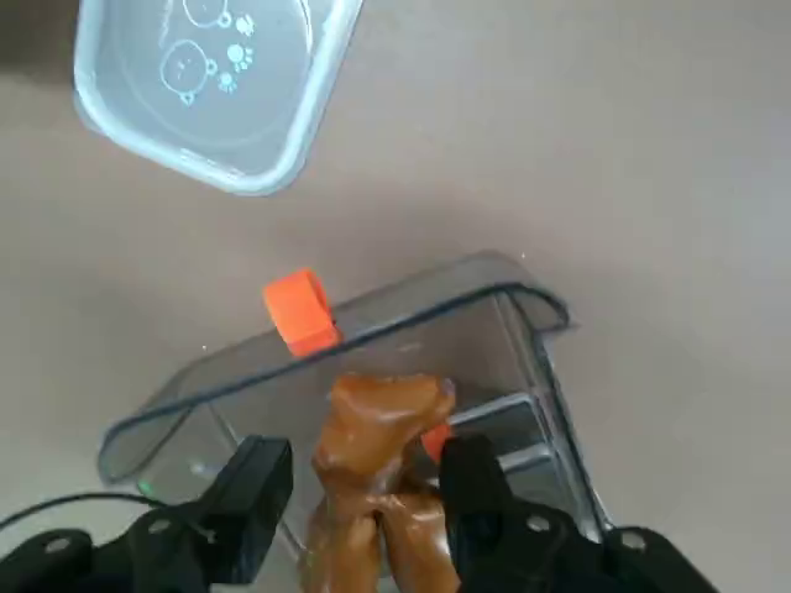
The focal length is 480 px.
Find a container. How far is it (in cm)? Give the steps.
Location: (213, 89)
Edge pixels: (77, 97), (328, 97)
Span in the image = 328 - 77 = 251 px
True span ≈ 12.2 cm
Depth = focal length × true span / span in the image = 480 × 12.2 / 251 = 23.3 cm
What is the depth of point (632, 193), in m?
0.237
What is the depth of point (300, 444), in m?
0.298
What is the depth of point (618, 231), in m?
0.244
